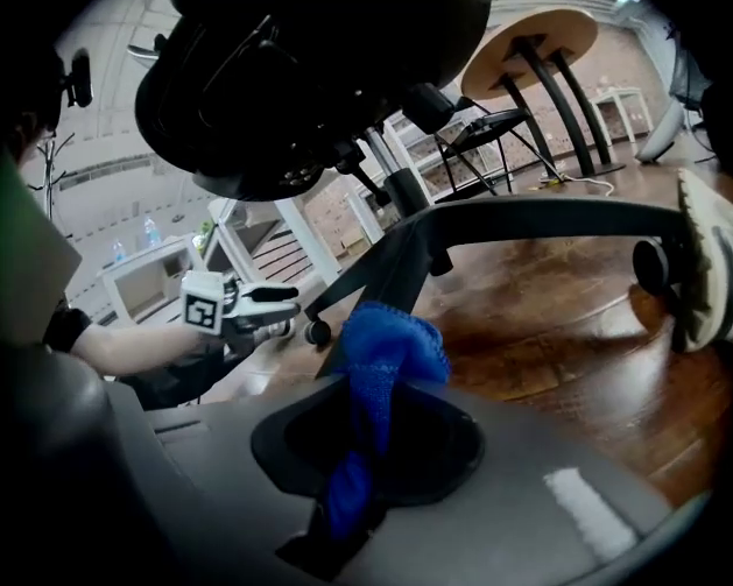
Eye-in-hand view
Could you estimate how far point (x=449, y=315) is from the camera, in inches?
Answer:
approx. 11.0 in
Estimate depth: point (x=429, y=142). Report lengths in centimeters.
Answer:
approx. 191.7 cm
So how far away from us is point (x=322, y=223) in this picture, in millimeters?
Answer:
approx. 3013 mm
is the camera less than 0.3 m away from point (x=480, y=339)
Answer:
yes
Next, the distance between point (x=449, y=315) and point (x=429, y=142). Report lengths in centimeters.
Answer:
approx. 279.3 cm
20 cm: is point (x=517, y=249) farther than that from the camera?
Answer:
yes
